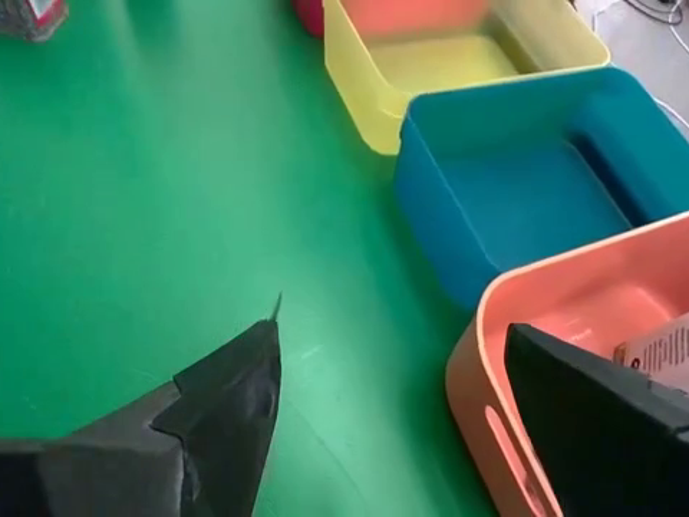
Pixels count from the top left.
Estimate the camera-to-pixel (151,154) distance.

Roughly 30.3 cm

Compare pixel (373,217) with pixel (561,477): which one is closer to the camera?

Pixel (561,477)

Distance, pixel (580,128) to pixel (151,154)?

Roughly 31.9 cm

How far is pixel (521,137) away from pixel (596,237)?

Roughly 9.3 cm

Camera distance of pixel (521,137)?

Roughly 35.2 cm

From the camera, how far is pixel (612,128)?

Roughly 34.3 cm

